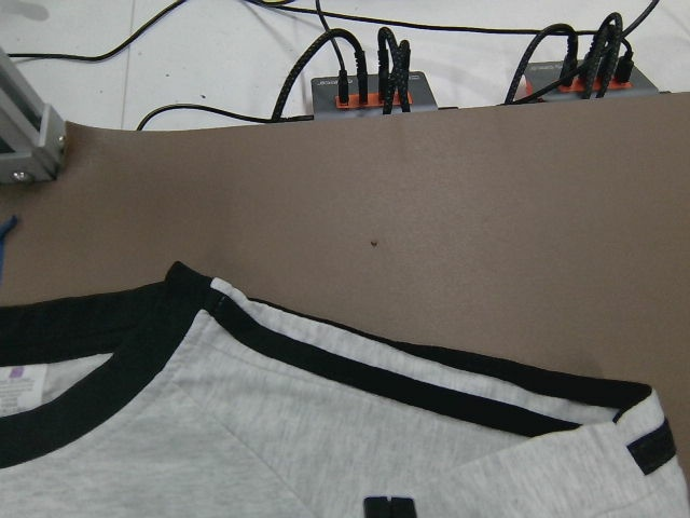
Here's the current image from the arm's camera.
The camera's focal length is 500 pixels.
Operator: What's the depth of pixel <500, 431> in this frame (cm)?
Robot: roughly 21.0 cm
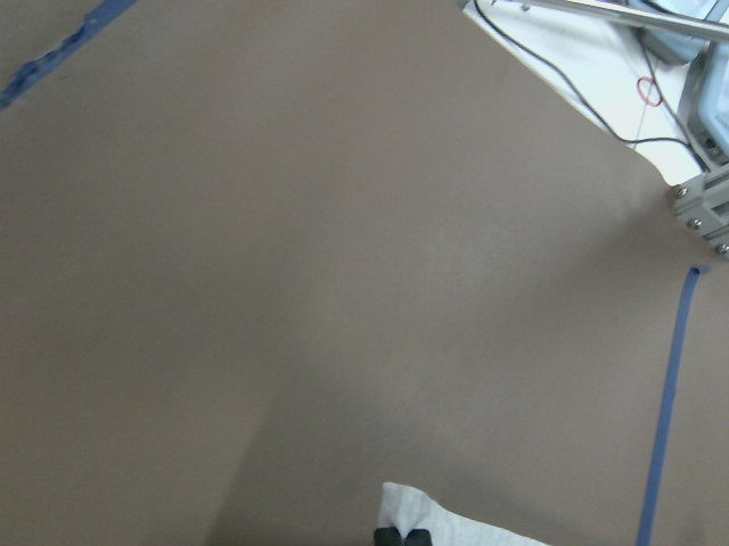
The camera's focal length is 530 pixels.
Operator: What's the depth of pixel <283, 344> in this frame (cm)?
Robot: roughly 24.8 cm
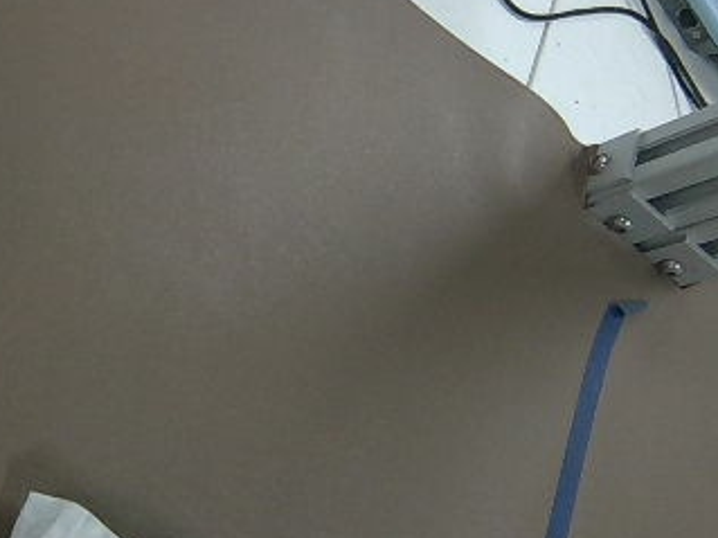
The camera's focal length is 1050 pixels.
Operator: What's the depth of pixel <620, 523> in this frame (cm)?
Robot: roughly 41.3 cm
